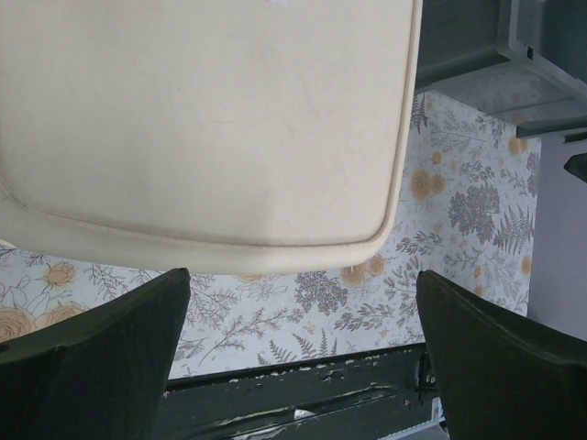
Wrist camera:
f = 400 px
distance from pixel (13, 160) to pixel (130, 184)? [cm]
Around 4.1 centimeters.
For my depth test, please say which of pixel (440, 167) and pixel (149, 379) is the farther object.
Pixel (440, 167).
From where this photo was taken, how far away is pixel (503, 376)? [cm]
Around 8.1 centimeters.
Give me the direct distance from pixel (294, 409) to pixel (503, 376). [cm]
Around 42.3 centimeters.
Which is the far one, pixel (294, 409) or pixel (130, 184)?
Pixel (294, 409).
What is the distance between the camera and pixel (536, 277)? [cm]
Around 81.7 centimeters.
